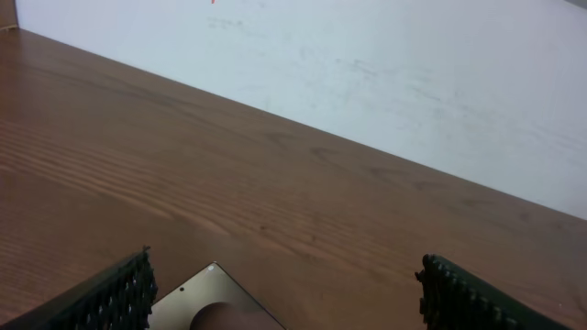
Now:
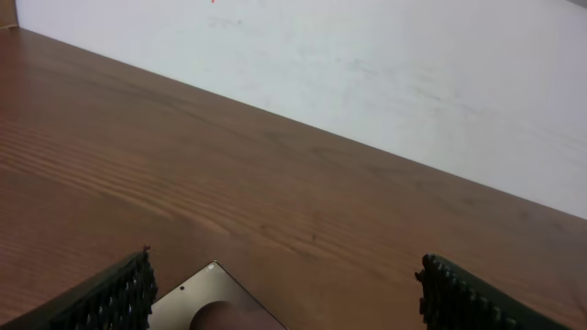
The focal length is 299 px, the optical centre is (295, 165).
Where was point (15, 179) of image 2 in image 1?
[14, 179]
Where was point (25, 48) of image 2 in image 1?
[24, 48]
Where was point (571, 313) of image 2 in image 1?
[572, 314]
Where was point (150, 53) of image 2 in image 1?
[150, 54]
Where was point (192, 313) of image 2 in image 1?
[192, 313]
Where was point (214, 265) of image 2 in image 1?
[214, 266]
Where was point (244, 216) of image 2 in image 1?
[244, 217]
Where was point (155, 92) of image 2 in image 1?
[155, 92]
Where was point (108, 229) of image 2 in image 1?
[108, 230]
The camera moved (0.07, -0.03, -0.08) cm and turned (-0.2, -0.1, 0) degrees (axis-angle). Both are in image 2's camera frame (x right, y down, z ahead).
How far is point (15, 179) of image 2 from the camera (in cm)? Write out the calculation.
In image 1: (14, 179)
Lens distortion: small
With the camera's turn undone = (14, 179) rotated by (0.2, 0.1, 0) degrees = (15, 178)
Disparity in y = 178 - 179 = -1 px, too small to triangulate
Estimated depth ≈ 28.1 cm
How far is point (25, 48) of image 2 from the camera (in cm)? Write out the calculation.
In image 1: (24, 48)
Lens distortion: small
With the camera's turn undone = (24, 48) rotated by (0.2, 0.1, 0) degrees = (25, 47)
Disparity in y = 47 - 48 = -1 px, too small to triangulate
Estimated depth ≈ 50.0 cm
